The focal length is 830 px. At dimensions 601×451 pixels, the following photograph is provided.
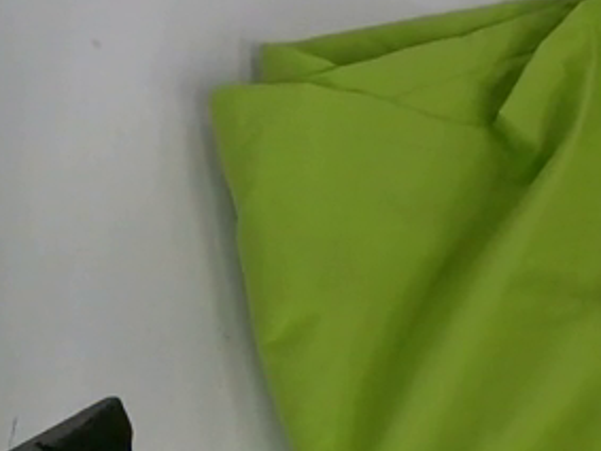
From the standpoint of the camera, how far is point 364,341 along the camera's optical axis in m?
0.351

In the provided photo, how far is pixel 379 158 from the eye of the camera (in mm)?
377

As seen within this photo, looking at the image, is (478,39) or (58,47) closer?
(58,47)

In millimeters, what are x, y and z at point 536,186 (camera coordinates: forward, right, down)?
(400, 115, -19)

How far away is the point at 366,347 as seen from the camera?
1.149ft

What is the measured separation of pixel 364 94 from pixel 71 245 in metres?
0.145

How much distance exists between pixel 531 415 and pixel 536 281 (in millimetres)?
65

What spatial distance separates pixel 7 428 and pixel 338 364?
127 mm

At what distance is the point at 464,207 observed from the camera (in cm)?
38.9

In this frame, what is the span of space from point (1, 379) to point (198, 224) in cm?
9.6

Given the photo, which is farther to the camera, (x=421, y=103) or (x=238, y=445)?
(x=421, y=103)

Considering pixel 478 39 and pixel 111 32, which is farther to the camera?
pixel 478 39

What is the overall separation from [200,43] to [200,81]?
1.7cm

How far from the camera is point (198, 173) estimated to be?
0.351 metres

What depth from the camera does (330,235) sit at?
1.170 feet

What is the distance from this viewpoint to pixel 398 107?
0.387m

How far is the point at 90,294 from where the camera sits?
32.1 cm

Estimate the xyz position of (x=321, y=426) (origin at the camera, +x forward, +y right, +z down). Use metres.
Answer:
(0.325, 0.009, 0.080)

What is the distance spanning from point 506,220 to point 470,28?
10.2 centimetres

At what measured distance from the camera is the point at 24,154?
0.324m

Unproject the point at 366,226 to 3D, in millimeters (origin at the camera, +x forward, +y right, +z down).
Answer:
(366, 29, 1)
